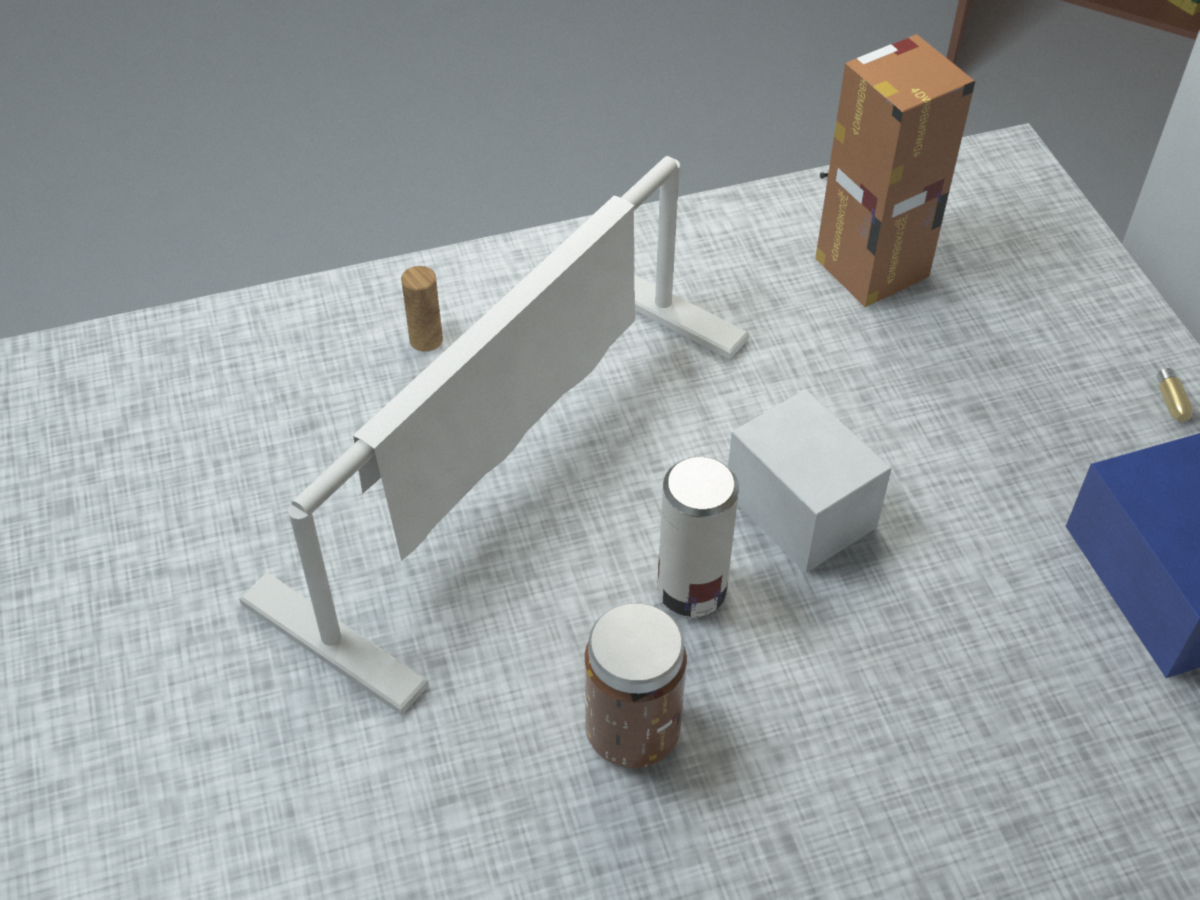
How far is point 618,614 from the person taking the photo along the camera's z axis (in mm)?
1009

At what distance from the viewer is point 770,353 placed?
4.322 feet

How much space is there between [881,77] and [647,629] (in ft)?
1.649

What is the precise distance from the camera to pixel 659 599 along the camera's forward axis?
1156 millimetres

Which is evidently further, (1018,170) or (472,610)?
(1018,170)

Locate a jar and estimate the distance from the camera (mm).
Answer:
(634, 685), 979 mm

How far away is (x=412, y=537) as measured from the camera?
43.82 inches

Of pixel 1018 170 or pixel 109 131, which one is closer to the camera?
pixel 1018 170

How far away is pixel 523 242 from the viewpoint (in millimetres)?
1405

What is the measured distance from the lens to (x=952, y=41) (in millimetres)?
2743

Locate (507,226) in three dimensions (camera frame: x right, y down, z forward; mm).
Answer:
(-157, -380, 2592)

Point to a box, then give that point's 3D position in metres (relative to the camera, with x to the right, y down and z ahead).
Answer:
(807, 479), at (0.154, 0.022, 1.133)

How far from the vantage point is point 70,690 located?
1.104 metres

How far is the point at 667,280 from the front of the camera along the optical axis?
1.309m

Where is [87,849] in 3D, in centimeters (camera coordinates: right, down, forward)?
(-34.5, 26.9, 102.7)

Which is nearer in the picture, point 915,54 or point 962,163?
point 915,54

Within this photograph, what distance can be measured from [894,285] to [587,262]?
33.6cm

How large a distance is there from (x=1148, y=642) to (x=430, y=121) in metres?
1.940

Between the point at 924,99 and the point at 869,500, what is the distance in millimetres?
319
